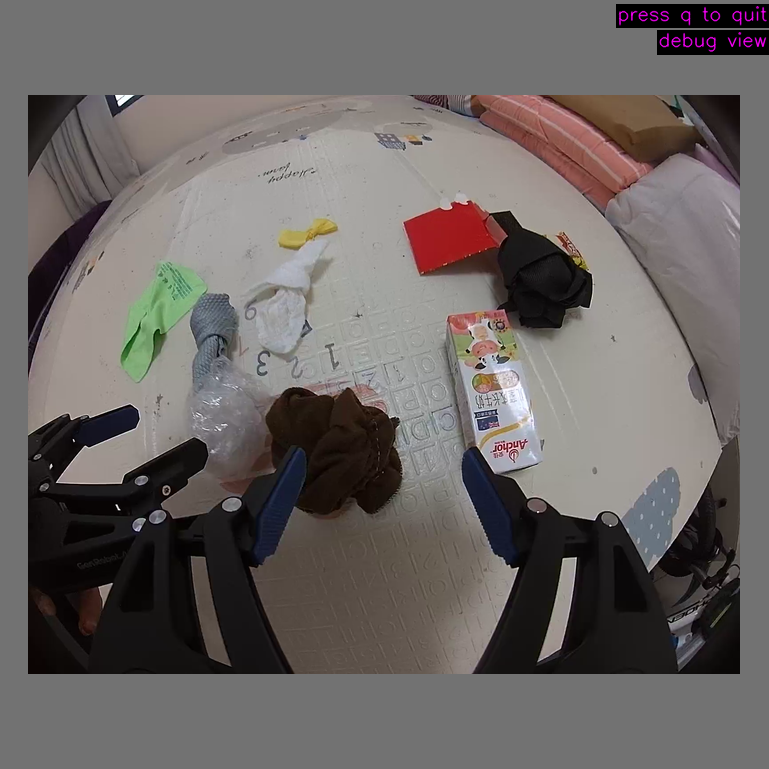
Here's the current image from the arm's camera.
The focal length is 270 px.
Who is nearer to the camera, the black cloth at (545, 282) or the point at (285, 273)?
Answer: The black cloth at (545, 282)
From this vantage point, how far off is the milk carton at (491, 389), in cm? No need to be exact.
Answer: 18 cm
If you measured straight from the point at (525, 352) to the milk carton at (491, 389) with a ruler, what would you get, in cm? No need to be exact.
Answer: 9 cm
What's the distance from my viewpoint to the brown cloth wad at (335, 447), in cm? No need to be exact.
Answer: 14 cm
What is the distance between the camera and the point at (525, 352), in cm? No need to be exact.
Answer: 23 cm
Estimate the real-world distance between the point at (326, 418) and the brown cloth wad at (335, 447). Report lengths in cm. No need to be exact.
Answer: 2 cm
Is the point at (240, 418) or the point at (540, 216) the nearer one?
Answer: The point at (240, 418)
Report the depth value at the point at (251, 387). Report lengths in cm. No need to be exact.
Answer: 20 cm
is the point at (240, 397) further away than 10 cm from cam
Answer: Yes
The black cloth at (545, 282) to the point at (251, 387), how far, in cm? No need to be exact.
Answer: 25 cm
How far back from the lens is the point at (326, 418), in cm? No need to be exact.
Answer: 15 cm
